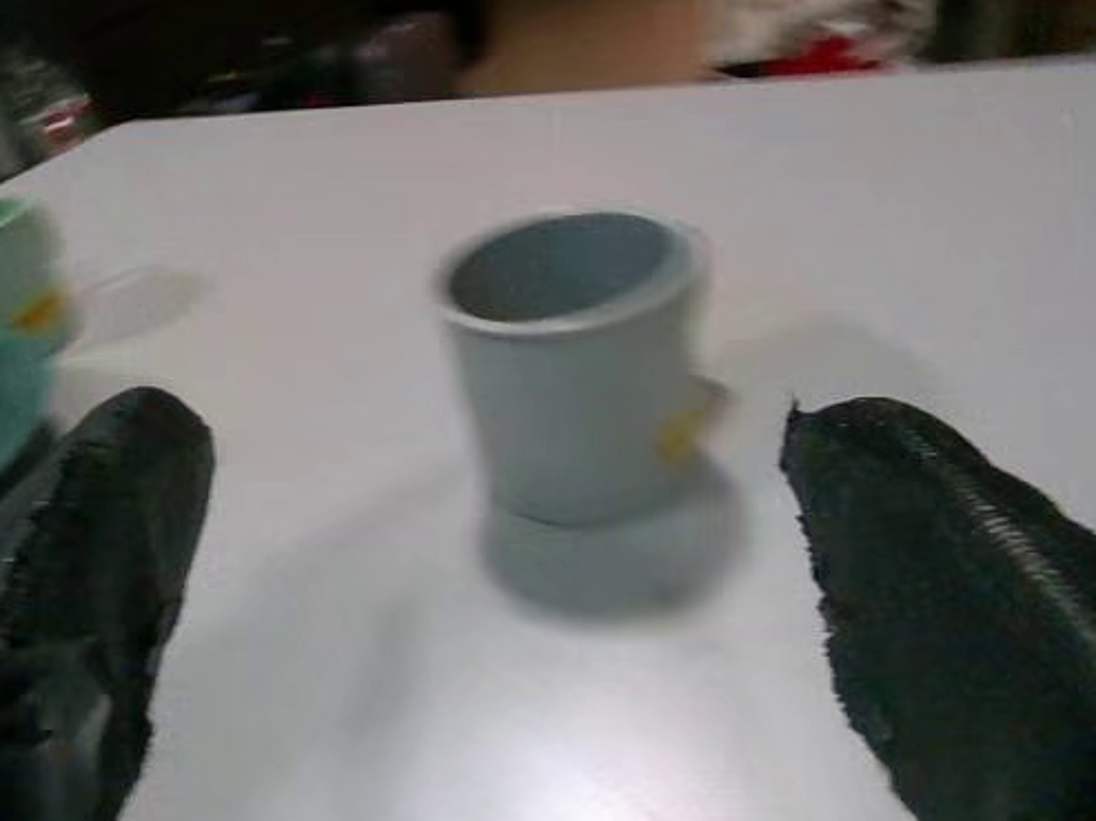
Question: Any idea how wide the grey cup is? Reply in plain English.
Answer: About 2.9 inches, judging by the image.

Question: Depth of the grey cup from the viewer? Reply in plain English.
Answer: I'd estimate 9.9 inches.

